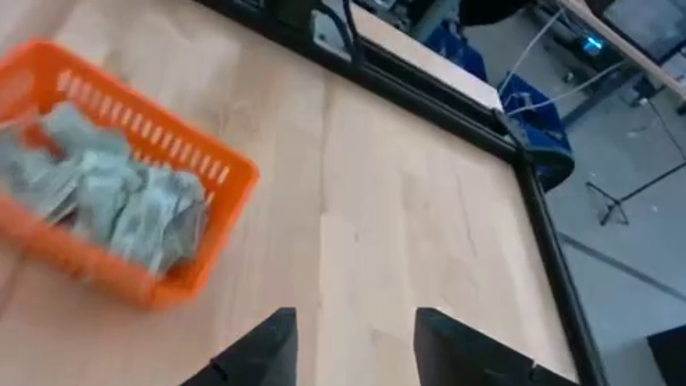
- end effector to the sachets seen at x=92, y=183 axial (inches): 5.7
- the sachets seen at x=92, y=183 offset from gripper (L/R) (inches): 5.1 left
